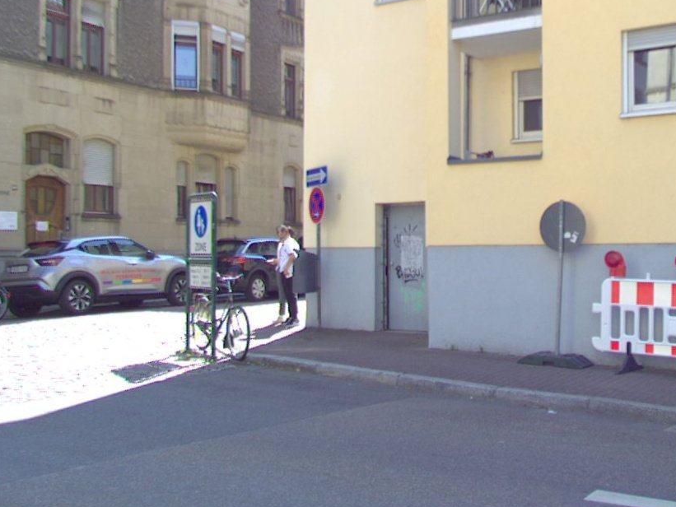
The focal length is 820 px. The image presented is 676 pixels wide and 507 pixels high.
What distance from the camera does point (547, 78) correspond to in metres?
9.82

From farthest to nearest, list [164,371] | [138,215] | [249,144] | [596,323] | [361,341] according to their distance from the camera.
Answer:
[249,144] > [138,215] > [361,341] > [164,371] > [596,323]

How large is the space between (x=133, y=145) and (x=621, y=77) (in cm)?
1585

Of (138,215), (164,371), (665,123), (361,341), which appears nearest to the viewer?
(665,123)

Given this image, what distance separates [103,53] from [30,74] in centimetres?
237

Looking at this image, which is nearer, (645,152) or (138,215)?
(645,152)

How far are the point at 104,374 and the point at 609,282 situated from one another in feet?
19.6

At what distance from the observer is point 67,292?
1667 cm

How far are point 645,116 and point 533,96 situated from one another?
2590 millimetres

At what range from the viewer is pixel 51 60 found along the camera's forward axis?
22.7 metres

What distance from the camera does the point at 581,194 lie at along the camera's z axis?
9.58m

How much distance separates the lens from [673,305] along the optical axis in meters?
8.60

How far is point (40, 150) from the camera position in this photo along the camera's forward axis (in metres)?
21.0

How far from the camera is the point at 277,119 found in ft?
89.5

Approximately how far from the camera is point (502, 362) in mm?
9867

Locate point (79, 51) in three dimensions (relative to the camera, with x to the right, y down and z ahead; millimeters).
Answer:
(-6269, -4866, 21328)

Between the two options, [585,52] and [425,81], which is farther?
[425,81]

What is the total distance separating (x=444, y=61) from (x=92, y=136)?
13072 millimetres

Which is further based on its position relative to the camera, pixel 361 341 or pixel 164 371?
pixel 361 341

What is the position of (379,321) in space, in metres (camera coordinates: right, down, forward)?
(0.70, 1.06, 13.19)

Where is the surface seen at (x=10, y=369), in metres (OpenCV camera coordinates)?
(-3.79, 1.32, 10.41)

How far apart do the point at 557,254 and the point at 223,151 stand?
1634 centimetres

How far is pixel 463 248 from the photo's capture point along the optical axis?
10.6 meters
